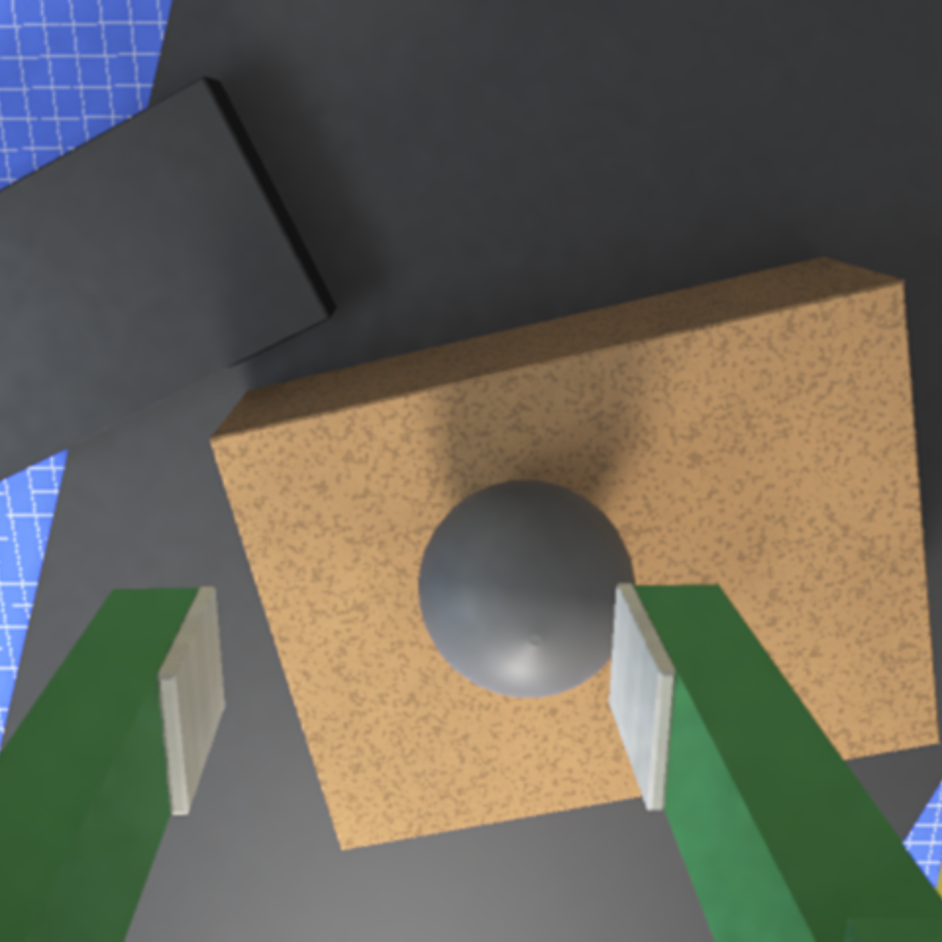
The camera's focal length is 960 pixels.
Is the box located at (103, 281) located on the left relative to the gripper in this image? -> yes
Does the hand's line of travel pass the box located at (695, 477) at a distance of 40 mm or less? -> no
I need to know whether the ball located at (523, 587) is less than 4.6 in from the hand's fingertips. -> yes
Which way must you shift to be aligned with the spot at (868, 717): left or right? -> right
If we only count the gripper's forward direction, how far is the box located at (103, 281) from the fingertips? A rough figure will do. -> about 17 cm
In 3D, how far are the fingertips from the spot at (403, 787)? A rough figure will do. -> about 18 cm
